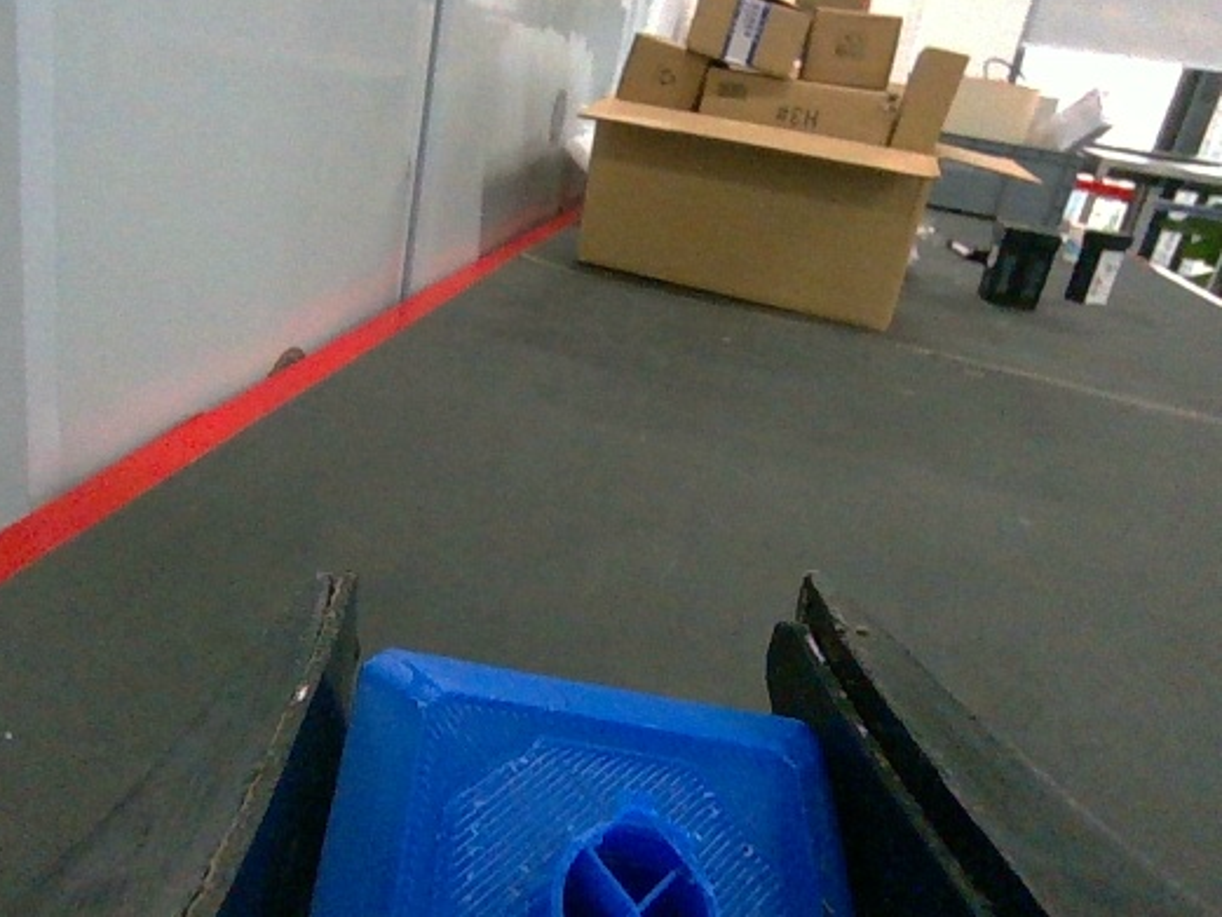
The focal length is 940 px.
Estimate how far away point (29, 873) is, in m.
0.37
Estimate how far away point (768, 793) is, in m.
0.07
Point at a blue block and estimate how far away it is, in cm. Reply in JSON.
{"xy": [496, 789], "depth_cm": 7.0}
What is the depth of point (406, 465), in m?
0.74
